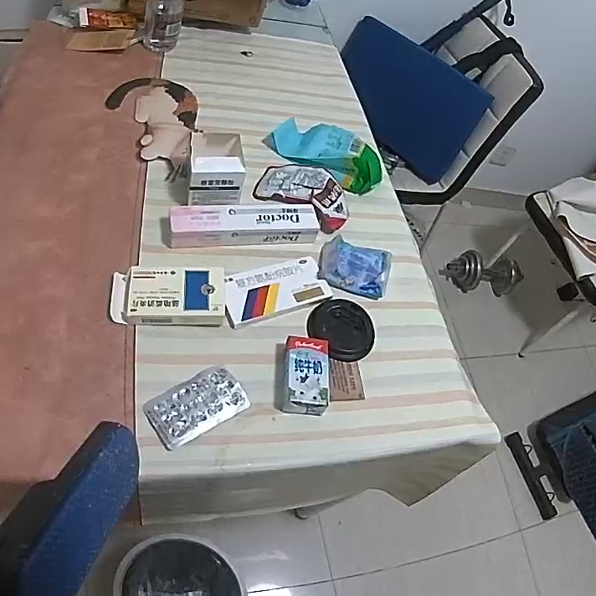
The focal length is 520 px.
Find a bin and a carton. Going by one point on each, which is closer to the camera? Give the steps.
Bin: at (181, 592), depth ≈ 89.5 cm
Carton: at (305, 374), depth ≈ 57.4 cm
Depths: 57.4 < 89.5
Answer: carton
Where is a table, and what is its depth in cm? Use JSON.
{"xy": [213, 444], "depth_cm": 52.0}
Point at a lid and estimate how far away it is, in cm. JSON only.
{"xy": [340, 329], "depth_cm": 65.1}
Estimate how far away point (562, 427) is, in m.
1.48
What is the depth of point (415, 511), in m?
1.25
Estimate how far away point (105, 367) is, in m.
0.53
